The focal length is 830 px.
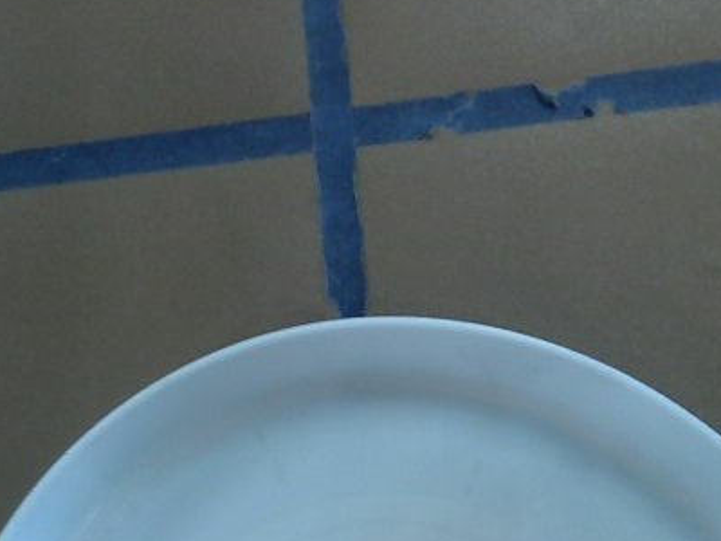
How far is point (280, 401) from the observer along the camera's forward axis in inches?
6.97

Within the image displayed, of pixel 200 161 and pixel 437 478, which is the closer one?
pixel 437 478

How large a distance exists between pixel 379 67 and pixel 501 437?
0.090m

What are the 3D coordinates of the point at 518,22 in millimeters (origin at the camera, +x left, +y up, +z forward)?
(-36, 57, 200)

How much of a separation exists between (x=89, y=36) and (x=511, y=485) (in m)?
0.147

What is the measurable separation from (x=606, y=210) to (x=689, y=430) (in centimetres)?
5.3

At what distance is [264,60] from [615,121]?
83mm

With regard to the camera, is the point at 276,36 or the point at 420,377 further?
the point at 276,36

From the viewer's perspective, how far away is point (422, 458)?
176mm

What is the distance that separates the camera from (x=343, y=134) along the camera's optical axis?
19.8cm

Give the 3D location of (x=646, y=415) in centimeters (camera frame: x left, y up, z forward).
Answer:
(-5.5, -2.8, 16.2)

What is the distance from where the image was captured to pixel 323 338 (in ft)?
0.556

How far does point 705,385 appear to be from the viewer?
17.9 centimetres

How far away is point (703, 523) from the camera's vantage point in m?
0.165

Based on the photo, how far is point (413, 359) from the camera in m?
0.172

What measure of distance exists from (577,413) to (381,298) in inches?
1.95

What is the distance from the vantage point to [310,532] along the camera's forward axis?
0.175 metres

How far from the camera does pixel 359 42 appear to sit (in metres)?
0.202

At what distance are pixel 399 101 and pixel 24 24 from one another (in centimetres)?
9.8

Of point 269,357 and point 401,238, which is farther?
point 401,238

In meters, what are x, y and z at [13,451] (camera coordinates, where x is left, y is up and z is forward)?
(0.081, -0.042, 0.188)
